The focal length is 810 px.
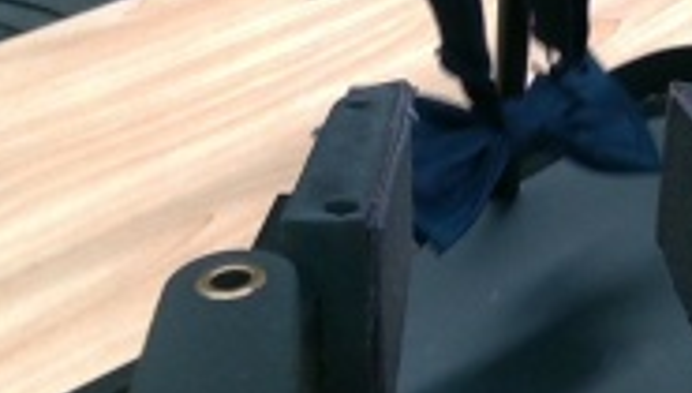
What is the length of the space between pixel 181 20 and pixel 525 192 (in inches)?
8.62

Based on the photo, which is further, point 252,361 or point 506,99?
point 506,99

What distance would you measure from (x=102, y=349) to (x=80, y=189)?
3.34 inches

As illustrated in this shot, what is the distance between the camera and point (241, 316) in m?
0.066

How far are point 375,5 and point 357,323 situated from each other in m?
0.383

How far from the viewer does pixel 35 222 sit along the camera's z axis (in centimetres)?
37.0

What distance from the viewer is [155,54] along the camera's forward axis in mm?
435

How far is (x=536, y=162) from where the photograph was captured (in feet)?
1.149

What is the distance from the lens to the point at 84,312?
339 mm

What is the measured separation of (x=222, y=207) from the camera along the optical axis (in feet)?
1.193

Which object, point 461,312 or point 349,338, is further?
point 461,312

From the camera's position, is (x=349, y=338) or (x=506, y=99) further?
(x=506, y=99)

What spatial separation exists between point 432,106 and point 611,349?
123 millimetres

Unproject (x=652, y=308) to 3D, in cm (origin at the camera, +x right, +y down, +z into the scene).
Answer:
(11.6, 4.3, 30.1)

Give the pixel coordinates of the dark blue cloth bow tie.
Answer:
[518,147]

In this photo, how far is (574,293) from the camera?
1.019ft

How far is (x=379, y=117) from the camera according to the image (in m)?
0.093

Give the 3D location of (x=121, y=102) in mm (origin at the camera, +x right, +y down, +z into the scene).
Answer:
(-108, -47, 413)
